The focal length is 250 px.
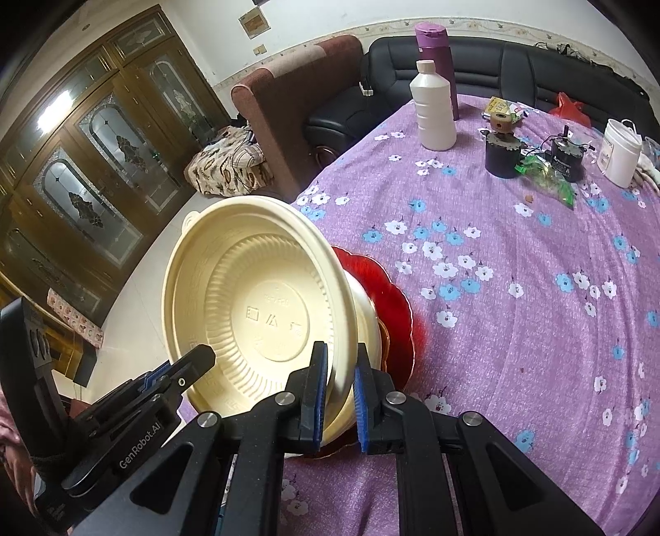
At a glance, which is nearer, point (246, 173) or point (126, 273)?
point (246, 173)

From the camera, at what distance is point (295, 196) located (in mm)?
1572

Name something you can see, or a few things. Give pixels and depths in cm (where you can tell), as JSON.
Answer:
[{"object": "white bottle", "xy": [432, 111], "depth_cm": 31.7}, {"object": "green wrapper", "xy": [549, 178]}, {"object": "purple flask", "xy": [438, 57]}, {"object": "red plate", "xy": [392, 304], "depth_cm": 21.7}, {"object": "white tub", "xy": [622, 153]}]

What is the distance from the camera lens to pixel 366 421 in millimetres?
70

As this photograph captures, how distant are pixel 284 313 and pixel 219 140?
278.5cm

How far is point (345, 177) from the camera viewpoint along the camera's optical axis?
0.38 meters

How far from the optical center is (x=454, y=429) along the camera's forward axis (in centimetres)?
6.6

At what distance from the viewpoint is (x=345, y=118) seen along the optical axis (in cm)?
112.7

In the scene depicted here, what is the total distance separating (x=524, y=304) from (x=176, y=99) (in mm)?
3508

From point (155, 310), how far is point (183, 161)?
188.4cm

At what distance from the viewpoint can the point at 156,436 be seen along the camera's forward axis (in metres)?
0.08

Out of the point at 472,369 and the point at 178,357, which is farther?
the point at 472,369

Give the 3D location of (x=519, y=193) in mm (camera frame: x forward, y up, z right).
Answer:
(279, 129, 261)

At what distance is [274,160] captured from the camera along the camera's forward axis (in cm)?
133.7

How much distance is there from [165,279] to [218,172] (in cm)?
206.6

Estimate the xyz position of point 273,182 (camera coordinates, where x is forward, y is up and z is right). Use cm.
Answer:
(154.5, 66.7, -42.0)

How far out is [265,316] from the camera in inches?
6.73

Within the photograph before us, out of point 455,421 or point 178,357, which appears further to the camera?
point 178,357
